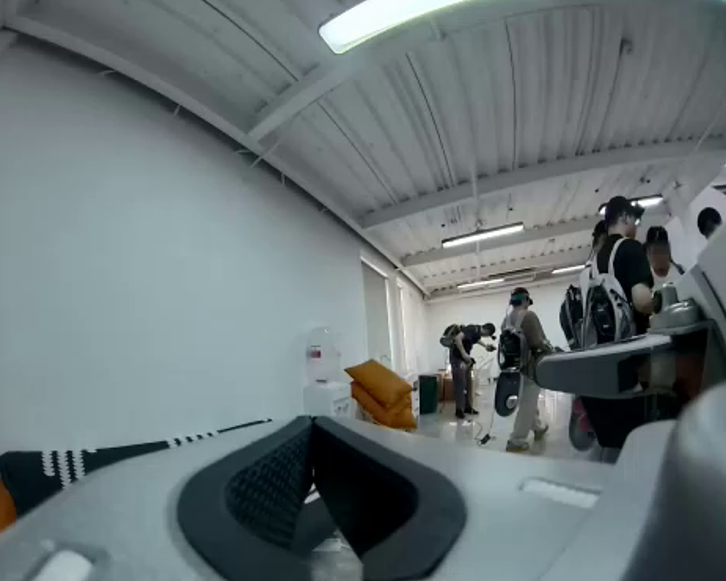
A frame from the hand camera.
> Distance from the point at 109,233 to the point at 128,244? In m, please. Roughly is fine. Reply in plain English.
The distance of the point at 128,244 from the point at 109,233 is about 0.1 m.
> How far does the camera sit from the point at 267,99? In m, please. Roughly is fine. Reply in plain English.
The z-distance from the camera to the point at 267,99 is 1.4 m.
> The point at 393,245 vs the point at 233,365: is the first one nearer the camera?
No
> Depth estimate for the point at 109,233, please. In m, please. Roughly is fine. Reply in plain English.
From where the picture was taken, the point at 109,233 is about 0.7 m away.
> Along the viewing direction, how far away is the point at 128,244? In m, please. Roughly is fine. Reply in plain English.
The point at 128,244 appears at a camera distance of 0.8 m.
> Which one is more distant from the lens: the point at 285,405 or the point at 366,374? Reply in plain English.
Measured from the camera, the farther of the point at 285,405 and the point at 366,374 is the point at 366,374.
